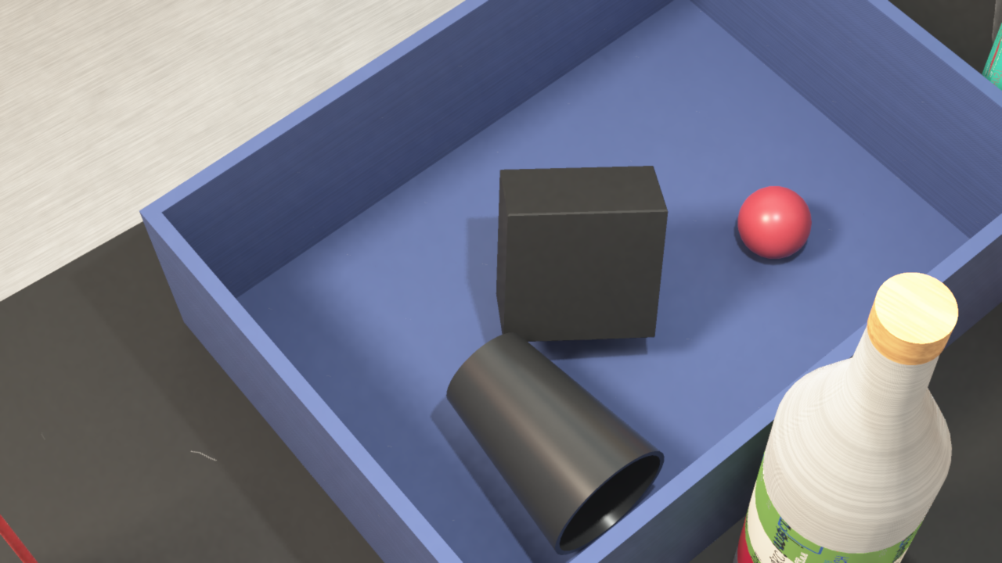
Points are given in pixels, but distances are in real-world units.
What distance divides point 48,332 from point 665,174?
1.254 ft

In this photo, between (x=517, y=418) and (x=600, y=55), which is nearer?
(x=517, y=418)

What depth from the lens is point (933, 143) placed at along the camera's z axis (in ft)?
3.007

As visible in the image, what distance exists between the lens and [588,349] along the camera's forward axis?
35.88 inches

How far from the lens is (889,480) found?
646 millimetres

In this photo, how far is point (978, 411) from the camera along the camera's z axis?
0.889m

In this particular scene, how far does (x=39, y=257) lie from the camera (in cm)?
180.5

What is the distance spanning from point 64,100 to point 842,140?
120.4cm

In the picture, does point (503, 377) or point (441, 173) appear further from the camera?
point (441, 173)

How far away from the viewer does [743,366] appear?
0.903m

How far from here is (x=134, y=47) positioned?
195.9 cm

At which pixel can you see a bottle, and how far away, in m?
(859,442), 0.636 m

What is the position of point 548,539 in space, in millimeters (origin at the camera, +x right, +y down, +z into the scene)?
(24, 134, 815)

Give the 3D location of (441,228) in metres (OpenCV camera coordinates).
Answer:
(-0.036, -0.032, 0.956)

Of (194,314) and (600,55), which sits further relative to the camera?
(600,55)

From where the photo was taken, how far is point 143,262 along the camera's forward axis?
95.2cm

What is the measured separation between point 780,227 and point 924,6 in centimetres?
23.3

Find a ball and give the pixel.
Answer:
(774, 222)

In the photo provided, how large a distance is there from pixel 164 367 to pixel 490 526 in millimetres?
215
